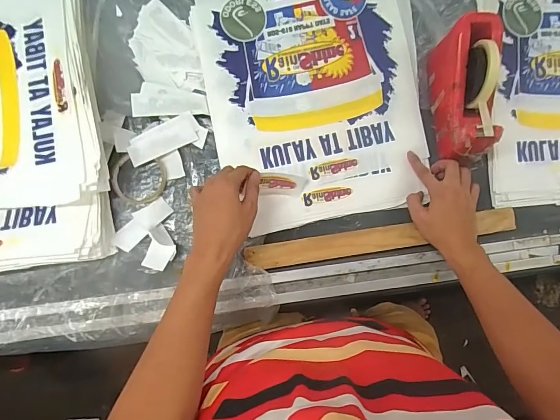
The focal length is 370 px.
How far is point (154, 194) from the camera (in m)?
0.582
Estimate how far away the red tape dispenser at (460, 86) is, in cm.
56.3
